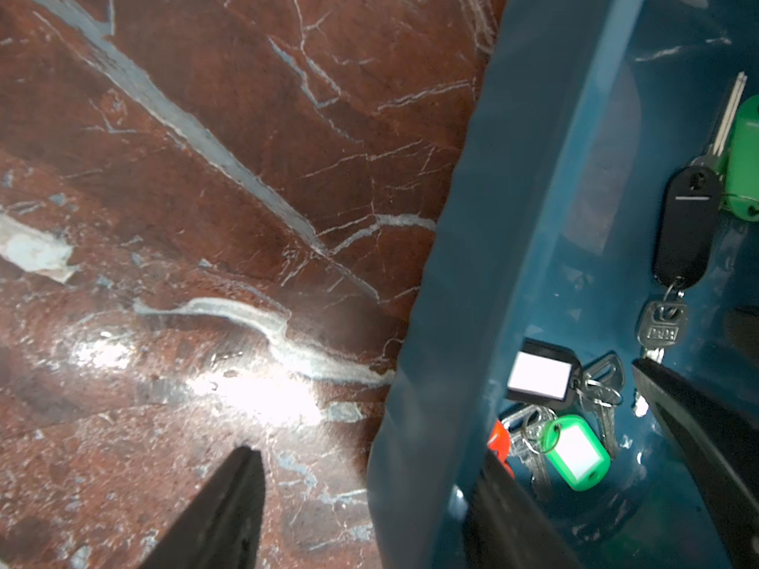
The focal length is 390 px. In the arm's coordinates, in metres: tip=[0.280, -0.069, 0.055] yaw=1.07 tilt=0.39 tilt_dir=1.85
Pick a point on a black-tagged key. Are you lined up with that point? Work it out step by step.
Black-tagged key: at (690, 208)
Spot straight below the gripper: (322, 371)
Gap right in the picture ~ 0.150 m
Gap up in the picture ~ 0.050 m
Picture right, in the arm's axes = (cos(yaw), sin(yaw)) = (cos(1.07), sin(1.07)) = (0.480, 0.877)
Picture up, in the arm's axes = (-sin(yaw), cos(yaw)) = (-0.877, 0.480)
Move = gap right * picture right + gap up * picture up = 0.150 * (0.480, 0.877) + 0.050 * (-0.877, 0.480) = (0.028, 0.156) m
Goal = tip + move = (0.280, -0.069) + (0.028, 0.156) = (0.308, 0.087) m
Length of the move = sqrt(0.028**2 + 0.156**2) = 0.158 m
Lined up (within 0.02 m)? 0.158 >= 0.02, so no
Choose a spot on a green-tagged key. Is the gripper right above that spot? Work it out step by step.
Green-tagged key: at (756, 155)
Spot straight below the gripper: (322, 371)
Gap right in the picture ~ 0.178 m
Gap up in the picture ~ 0.070 m
Picture right, in the arm's axes = (cos(yaw), sin(yaw)) = (cos(1.07), sin(1.07)) = (0.480, 0.877)
Picture up, in the arm's axes = (-sin(yaw), cos(yaw)) = (-0.877, 0.480)
Move = gap right * picture right + gap up * picture up = 0.178 * (0.480, 0.877) + 0.070 * (-0.877, 0.480) = (0.024, 0.190) m
Goal = tip + move = (0.280, -0.069) + (0.024, 0.190) = (0.304, 0.121) m
Length of the move = sqrt(0.024**2 + 0.190**2) = 0.192 m
Lined up (within 0.02 m)? 0.192 >= 0.02, so no
